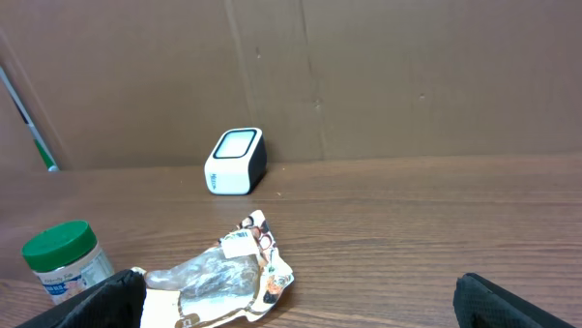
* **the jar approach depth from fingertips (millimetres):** 198
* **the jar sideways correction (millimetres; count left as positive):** 267
